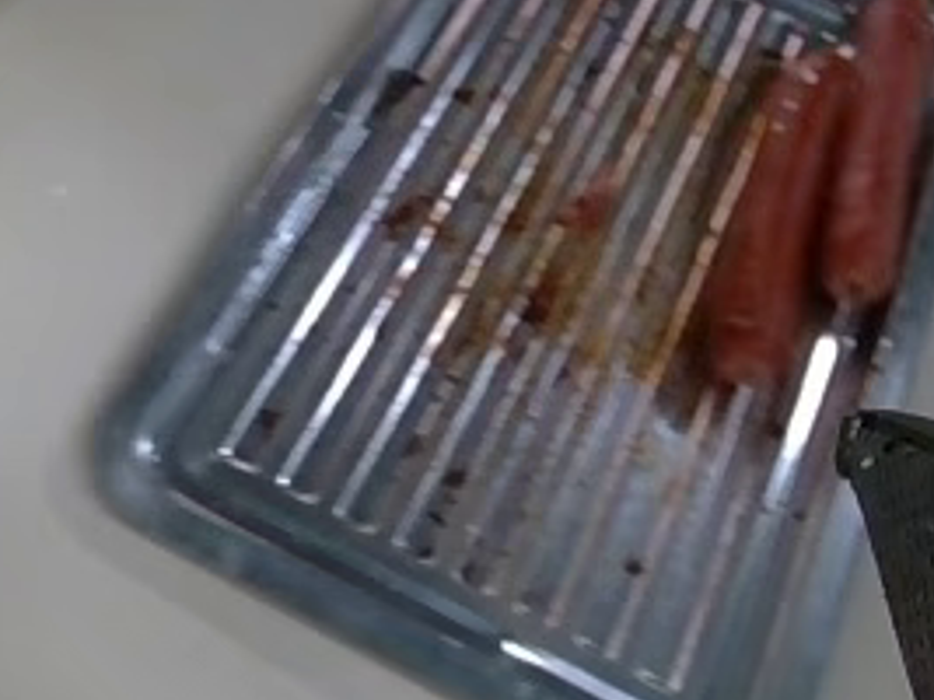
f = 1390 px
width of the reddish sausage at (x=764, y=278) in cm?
~1.9 cm
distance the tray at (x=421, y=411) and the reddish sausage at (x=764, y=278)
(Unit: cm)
~7.9 cm
